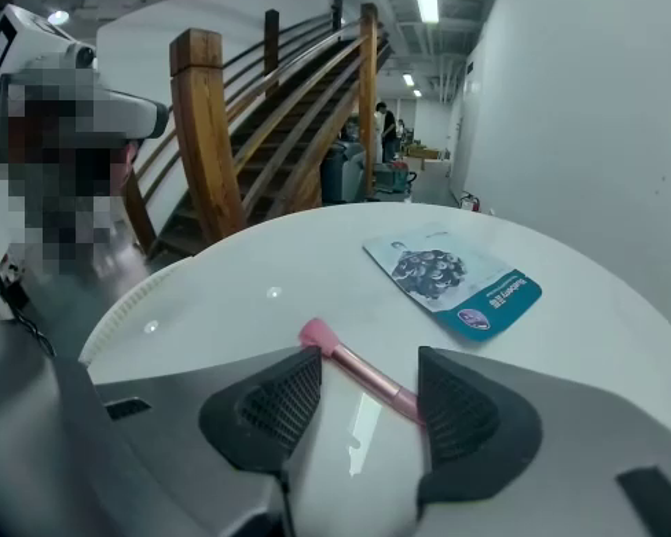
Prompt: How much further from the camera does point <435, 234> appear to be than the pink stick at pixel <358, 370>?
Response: Approx. 115 mm

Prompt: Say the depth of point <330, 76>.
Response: Approx. 1445 mm

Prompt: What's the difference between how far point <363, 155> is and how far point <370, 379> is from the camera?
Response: Approx. 1936 mm

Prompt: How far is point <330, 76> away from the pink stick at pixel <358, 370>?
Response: Approx. 2230 mm

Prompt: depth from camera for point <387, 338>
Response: Approx. 134 mm

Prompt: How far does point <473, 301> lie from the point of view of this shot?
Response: Approx. 144 mm

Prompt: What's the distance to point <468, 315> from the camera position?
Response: Approx. 135 mm

